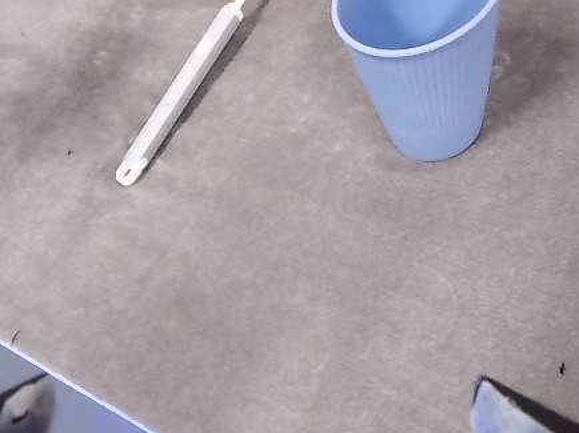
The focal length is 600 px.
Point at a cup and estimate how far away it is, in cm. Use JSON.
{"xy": [424, 64], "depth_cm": 28.6}
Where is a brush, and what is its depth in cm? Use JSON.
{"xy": [183, 88], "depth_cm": 46.5}
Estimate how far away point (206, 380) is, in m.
0.362
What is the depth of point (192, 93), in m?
0.468
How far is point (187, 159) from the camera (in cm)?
44.3
